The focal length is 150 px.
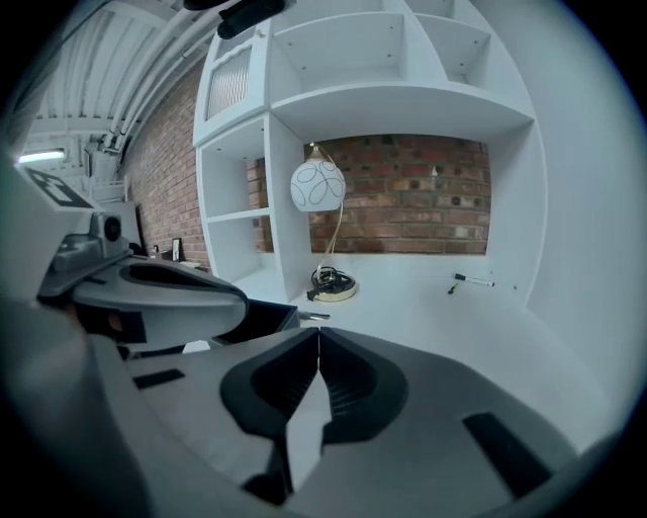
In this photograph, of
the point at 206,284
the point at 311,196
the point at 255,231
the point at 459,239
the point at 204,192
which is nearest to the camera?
the point at 206,284

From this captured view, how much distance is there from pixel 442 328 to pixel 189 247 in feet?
4.833

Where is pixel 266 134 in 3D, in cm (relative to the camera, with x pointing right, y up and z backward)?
(-13.1, 28.0, -29.3)

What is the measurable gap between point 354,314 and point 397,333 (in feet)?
0.356

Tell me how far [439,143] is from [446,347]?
0.655 m

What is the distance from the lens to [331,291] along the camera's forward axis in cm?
38.9

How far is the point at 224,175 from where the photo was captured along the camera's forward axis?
46.0cm

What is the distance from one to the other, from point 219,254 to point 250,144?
1.253 ft

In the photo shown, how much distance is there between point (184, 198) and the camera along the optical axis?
0.850m

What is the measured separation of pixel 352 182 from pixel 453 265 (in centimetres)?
48.8

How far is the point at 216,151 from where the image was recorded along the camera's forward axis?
39.2cm

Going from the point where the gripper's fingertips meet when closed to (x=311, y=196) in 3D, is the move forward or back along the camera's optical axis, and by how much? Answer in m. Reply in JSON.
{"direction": "forward", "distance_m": 0.199}

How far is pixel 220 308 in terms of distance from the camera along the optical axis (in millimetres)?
78

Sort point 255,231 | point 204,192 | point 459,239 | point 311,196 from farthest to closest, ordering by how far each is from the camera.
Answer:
1. point 255,231
2. point 459,239
3. point 204,192
4. point 311,196

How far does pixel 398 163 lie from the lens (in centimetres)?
48.4

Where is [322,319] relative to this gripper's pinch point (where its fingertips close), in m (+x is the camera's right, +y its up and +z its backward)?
(0.009, -0.098, -0.227)

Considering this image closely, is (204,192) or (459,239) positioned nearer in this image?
(204,192)

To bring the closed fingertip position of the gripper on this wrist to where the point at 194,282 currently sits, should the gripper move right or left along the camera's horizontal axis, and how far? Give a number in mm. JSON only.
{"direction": "left", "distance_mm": 88}

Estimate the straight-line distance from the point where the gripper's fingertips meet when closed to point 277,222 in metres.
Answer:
0.295

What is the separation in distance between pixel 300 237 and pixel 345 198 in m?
0.246

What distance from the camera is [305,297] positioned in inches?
16.83

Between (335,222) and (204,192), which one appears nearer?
(204,192)

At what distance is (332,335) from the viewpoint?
0.308 ft

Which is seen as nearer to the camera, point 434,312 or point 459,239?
point 434,312

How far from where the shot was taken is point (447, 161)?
424 mm

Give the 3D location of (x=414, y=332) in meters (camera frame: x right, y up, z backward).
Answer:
(0.188, -0.160, -0.262)

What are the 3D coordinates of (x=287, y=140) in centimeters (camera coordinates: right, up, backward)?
(-9.9, 32.2, -37.2)
